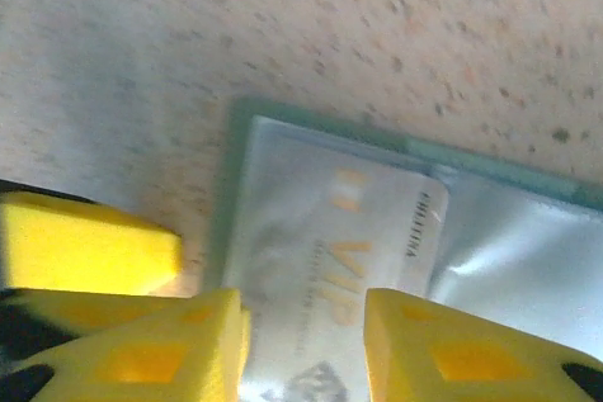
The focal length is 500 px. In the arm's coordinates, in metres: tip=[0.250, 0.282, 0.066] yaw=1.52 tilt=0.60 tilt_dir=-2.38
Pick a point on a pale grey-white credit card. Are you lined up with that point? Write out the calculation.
Pale grey-white credit card: pixel (334, 223)
Going straight down, the gripper lands at: (390, 234)
Offset right in the picture ≈ -0.018 m
Offset up in the picture ≈ 0.000 m
Picture right, in the arm's axes = (cos(yaw), sin(yaw)) = (cos(1.52), sin(1.52)) = (0.051, 0.999)
Picture up, in the arm's axes = (-sin(yaw), cos(yaw)) = (-0.999, 0.051)
Move = offset right × picture right + offset up × picture up = -0.018 × (0.051, 0.999) + 0.000 × (-0.999, 0.051) = (-0.001, -0.018) m
Goal = tip + move = (0.250, 0.282) + (-0.001, -0.018) = (0.249, 0.264) m
Length of the move = √((-0.001)² + (-0.018)²) = 0.018 m
Lined up (within 0.02 m)? 0.018 < 0.02, so yes
